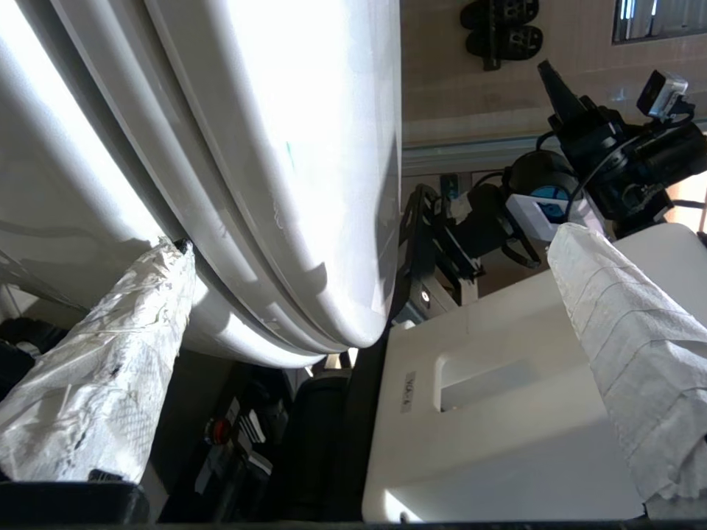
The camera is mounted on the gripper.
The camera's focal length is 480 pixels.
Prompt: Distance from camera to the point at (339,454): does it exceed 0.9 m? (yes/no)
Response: no

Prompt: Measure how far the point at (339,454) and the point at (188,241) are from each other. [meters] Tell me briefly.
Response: About 0.315 m, straight-line.

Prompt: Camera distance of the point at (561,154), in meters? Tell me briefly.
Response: Roughly 0.602 m from the viewpoint.

